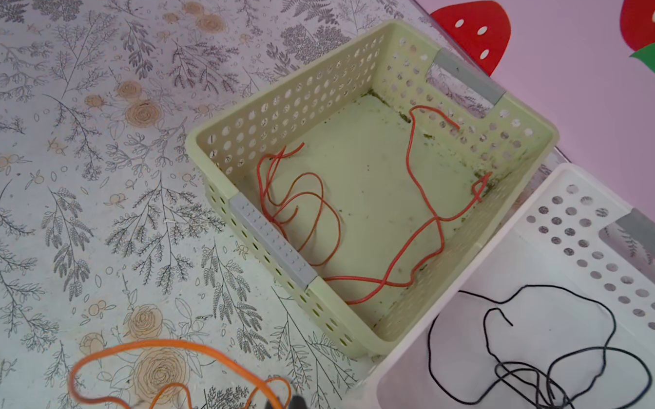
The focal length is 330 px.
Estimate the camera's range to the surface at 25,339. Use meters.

0.214 meters

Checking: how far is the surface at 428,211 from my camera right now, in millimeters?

370 millimeters

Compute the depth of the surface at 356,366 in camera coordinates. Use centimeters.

26.8 centimeters

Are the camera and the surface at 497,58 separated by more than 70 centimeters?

no

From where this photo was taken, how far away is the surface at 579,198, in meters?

0.337 meters

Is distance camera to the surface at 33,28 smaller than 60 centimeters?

yes

